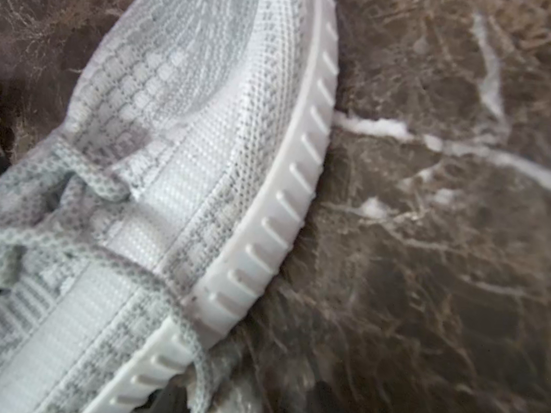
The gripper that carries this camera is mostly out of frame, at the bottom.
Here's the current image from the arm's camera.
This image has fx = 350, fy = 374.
Compared with the fingertips, the shoe at column 120, row 248 sits off to the side by 3 cm left.
In the end effector frame, the vertical misalignment between the approach axis and the shoe at column 120, row 248 is 3 cm up.
Depth-wise, along the approach, the shoe at column 120, row 248 lies in front of the fingers by 2 cm.
